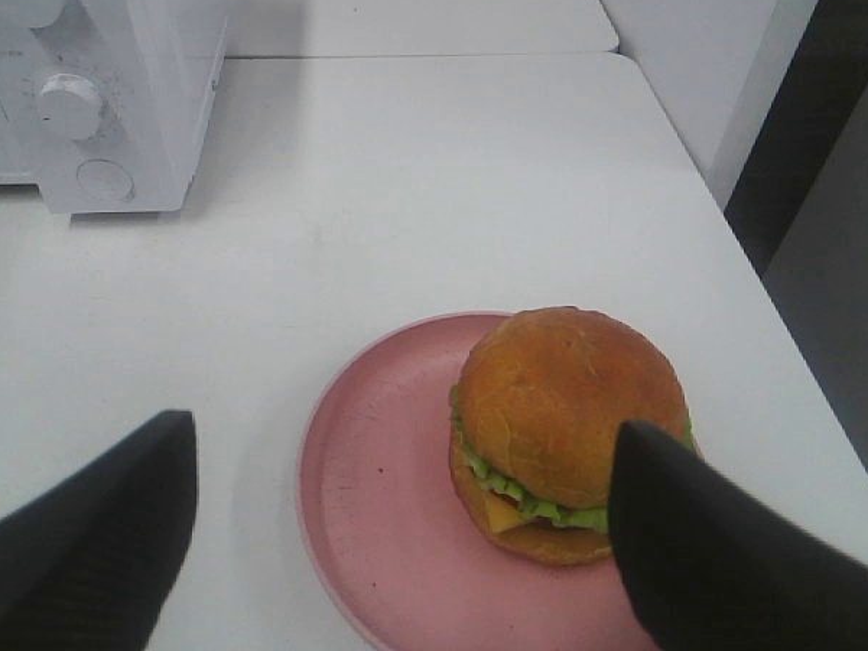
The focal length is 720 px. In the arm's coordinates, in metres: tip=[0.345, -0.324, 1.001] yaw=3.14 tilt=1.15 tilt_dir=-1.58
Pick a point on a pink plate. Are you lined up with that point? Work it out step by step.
Pink plate: at (383, 508)
Where the gripper would land, going straight down: below the image
Gap right in the image ≈ -0.006 m
Gap up in the image ≈ 0.114 m
Image right, in the arm's axes = (cos(yaw), sin(yaw)) = (cos(3.14), sin(3.14)) = (-1.000, 0.002)
Image up, in the arm's axes = (-sin(yaw), cos(yaw)) = (-0.002, -1.000)
Move = gap right × image right + gap up × image up = -0.006 × (-1.000, 0.002) + 0.114 × (-0.002, -1.000) = (0.006, -0.114) m
Target = tip + move = (0.345, -0.324) + (0.006, -0.114) = (0.351, -0.438) m
Distance to move = √(0.006² + (-0.114)²) = 0.114 m
Lined up (within 0.02 m)? 0.114 ≥ 0.02, so no
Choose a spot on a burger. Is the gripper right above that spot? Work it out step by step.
Burger: at (569, 427)
Where the gripper would land, going straight down: below the image
Gap right in the image ≈ 0.071 m
Gap up in the image ≈ 0.104 m
Image right, in the arm's axes = (cos(yaw), sin(yaw)) = (cos(3.14), sin(3.14)) = (-1.000, 0.002)
Image up, in the arm's axes = (-sin(yaw), cos(yaw)) = (-0.002, -1.000)
Move = gap right × image right + gap up × image up = 0.071 × (-1.000, 0.002) + 0.104 × (-0.002, -1.000) = (-0.071, -0.104) m
Target = tip + move = (0.345, -0.324) + (-0.071, -0.104) = (0.274, -0.428) m
Distance to move = √((-0.071)² + (-0.104)²) = 0.126 m
Lined up (within 0.02 m)? 0.126 ≥ 0.02, so no
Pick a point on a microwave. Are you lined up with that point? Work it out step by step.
Microwave: at (122, 88)
Where the gripper would land, going straight down: below the image
Gap right in the image ≈ -0.168 m
Gap up in the image ≈ 0.332 m
Image right, in the arm's axes = (cos(yaw), sin(yaw)) = (cos(3.14), sin(3.14)) = (-1.000, 0.002)
Image up, in the arm's axes = (-sin(yaw), cos(yaw)) = (-0.002, -1.000)
Move = gap right × image right + gap up × image up = -0.168 × (-1.000, 0.002) + 0.332 × (-0.002, -1.000) = (0.167, -0.332) m
Target = tip + move = (0.345, -0.324) + (0.167, -0.332) = (0.512, -0.656) m
Distance to move = √(0.167² + (-0.332)²) = 0.372 m
Lined up (within 0.02 m)? 0.372 ≥ 0.02, so no
